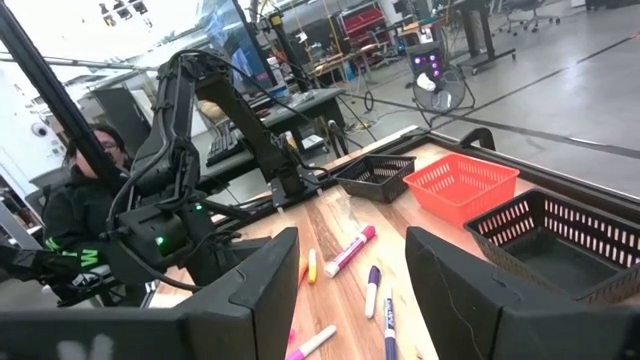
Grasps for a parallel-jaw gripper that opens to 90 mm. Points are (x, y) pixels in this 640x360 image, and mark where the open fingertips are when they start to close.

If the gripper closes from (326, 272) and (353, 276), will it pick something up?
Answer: No

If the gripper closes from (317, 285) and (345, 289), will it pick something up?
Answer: No

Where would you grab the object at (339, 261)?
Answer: [[342, 247], [369, 254]]

